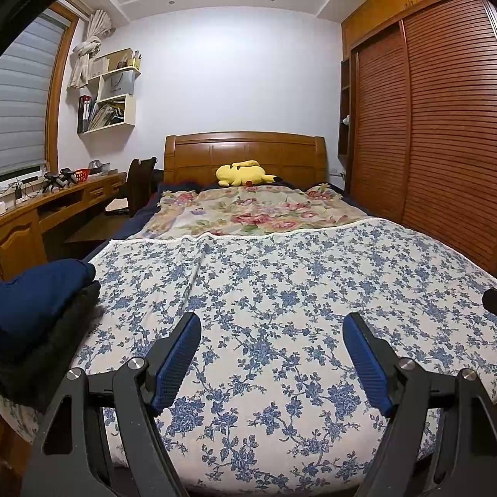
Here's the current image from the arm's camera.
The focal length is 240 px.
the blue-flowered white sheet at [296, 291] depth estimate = 59 cm
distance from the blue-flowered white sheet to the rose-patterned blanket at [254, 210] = 82 cm
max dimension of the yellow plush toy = 39 cm
